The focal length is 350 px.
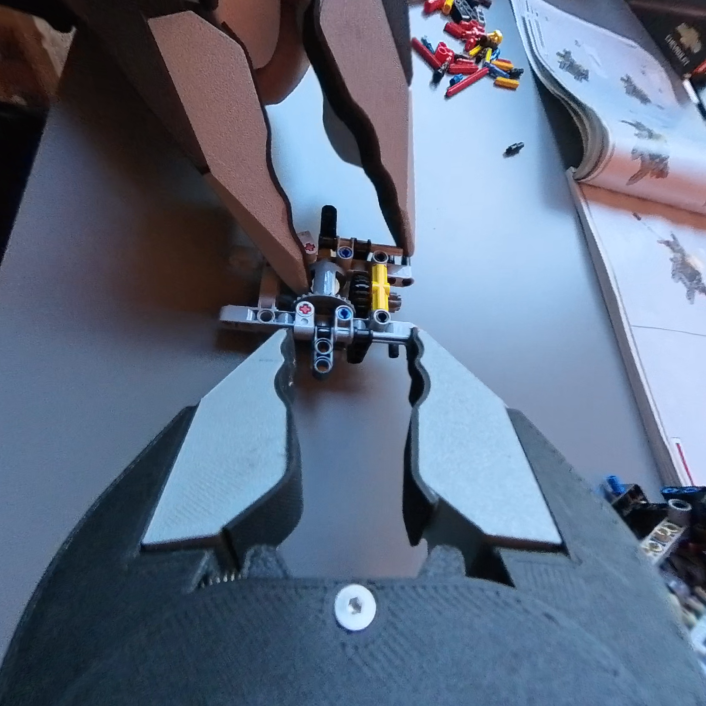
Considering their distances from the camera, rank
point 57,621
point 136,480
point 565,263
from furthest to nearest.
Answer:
1. point 565,263
2. point 136,480
3. point 57,621

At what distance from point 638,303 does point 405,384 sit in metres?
0.192

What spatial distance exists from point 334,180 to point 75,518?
20.1cm

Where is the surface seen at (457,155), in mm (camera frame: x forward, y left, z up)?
(255, -74, 138)

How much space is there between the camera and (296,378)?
0.159 metres

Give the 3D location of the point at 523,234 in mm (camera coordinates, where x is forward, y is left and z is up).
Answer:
(245, -116, 80)

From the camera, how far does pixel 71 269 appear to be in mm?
147

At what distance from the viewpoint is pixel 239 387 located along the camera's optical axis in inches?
3.91

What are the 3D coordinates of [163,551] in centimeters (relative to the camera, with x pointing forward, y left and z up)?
(5.9, 3.3, -3.5)

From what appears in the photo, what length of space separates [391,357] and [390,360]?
1.7 centimetres

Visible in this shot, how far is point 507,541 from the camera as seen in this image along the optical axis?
0.061m

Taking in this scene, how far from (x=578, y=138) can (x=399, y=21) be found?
263 millimetres

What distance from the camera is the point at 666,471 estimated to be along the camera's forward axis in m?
0.201

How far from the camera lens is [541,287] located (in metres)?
0.230

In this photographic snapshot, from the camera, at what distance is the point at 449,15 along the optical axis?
1.058 feet

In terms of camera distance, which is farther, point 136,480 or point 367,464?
point 367,464

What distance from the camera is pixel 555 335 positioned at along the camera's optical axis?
0.219 m

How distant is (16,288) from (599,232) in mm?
344

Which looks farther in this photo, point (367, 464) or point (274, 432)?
point (367, 464)

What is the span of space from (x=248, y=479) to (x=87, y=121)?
0.203 meters

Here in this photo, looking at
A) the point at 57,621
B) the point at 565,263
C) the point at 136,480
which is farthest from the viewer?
the point at 565,263

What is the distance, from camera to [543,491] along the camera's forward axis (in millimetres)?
70
